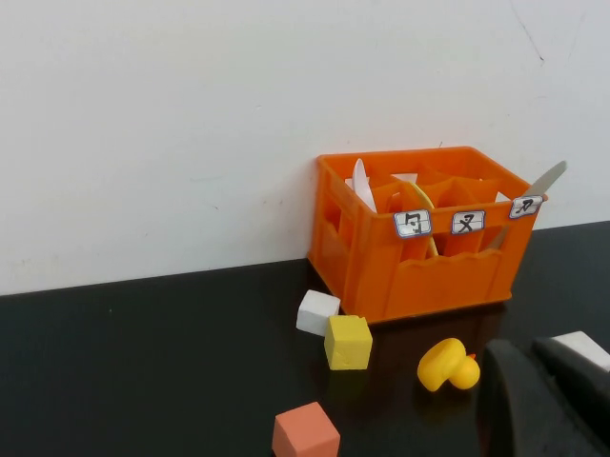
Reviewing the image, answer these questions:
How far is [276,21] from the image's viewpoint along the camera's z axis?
0.548 m

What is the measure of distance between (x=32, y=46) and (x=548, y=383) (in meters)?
0.513

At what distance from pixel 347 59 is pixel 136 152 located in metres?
0.232

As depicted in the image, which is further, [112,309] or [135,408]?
[112,309]

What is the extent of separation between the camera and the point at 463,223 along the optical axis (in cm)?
56.6

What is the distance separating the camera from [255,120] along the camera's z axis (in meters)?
0.593

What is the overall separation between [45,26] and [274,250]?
0.335 meters

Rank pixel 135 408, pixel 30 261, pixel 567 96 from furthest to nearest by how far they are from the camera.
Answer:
pixel 567 96 > pixel 30 261 > pixel 135 408

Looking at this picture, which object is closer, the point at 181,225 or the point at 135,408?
the point at 135,408

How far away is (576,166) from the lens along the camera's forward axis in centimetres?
77.8

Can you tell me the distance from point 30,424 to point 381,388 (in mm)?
299

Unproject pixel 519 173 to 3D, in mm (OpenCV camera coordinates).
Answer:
(283, -82, 752)

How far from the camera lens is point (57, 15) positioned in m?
0.485

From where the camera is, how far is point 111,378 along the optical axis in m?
0.513

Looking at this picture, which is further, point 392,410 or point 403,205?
point 403,205

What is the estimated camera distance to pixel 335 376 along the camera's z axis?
1.781 ft

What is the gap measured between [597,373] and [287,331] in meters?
0.506

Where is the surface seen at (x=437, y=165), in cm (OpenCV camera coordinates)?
(16.2, -8.6, 68.8)

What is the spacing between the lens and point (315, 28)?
0.563 meters

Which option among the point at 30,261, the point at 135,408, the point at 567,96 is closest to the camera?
the point at 135,408

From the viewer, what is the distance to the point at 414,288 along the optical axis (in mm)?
599

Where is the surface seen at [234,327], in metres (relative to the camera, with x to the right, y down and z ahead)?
(-0.068, 0.093, 0.588)

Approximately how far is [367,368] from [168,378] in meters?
0.187
